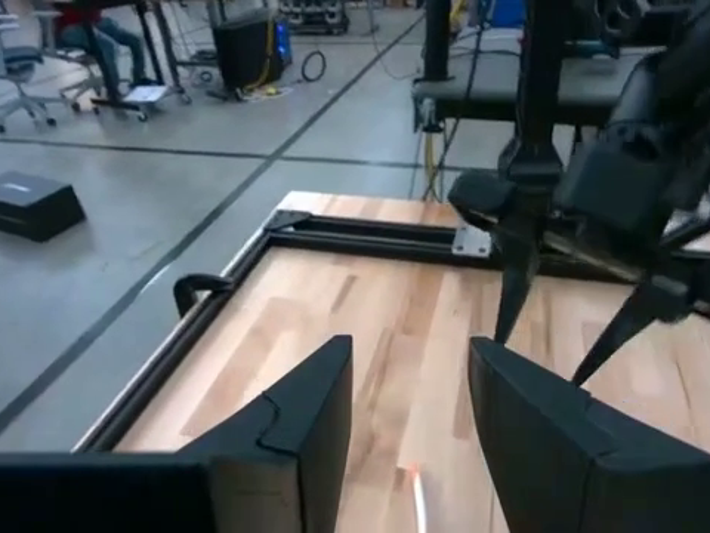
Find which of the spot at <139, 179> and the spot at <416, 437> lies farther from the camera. spot at <139, 179>
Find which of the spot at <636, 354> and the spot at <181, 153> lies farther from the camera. spot at <181, 153>
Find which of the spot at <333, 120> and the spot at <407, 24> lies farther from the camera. spot at <407, 24>
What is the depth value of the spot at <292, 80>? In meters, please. 4.64
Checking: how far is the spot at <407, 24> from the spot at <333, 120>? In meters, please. 3.18
